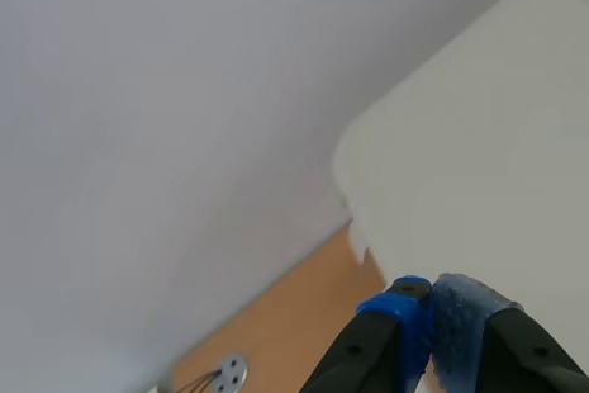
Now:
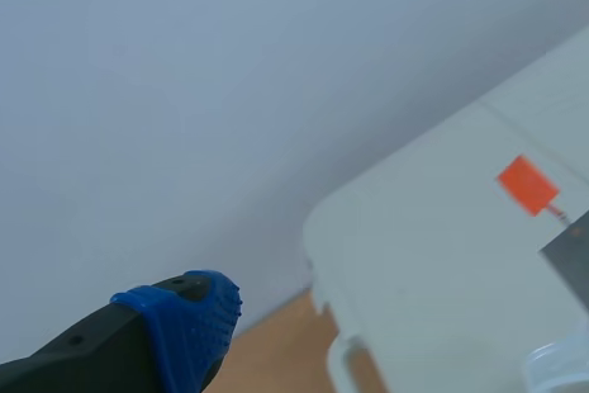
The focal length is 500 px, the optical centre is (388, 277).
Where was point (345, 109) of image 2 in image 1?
[364, 11]
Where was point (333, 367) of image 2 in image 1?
hidden
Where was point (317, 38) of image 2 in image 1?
out of view
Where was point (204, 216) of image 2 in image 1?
[219, 159]
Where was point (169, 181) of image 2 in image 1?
[173, 124]
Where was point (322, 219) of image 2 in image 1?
[351, 151]
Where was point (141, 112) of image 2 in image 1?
[125, 43]
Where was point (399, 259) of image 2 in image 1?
[449, 192]
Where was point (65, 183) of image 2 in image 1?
[58, 138]
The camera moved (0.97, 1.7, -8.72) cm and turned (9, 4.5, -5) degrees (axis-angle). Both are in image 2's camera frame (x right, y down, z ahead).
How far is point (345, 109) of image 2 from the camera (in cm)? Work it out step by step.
In image 1: (364, 11)
Lens distortion: small
Corrected for the turn = (364, 11) rotated by (-9, -4.5, 5) degrees = (346, 101)
Shift in y = 101 - 109 = -8 px, too small to triangulate
Estimated depth ≈ 72.1 cm
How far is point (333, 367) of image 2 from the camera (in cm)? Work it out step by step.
In image 1: hidden, so can't triangulate
Estimated depth ≈ 46.8 cm
